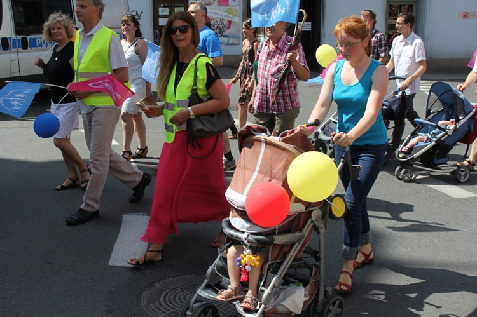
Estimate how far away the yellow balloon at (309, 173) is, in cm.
300.6
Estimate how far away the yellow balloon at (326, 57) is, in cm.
497.7
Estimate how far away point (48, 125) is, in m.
4.840
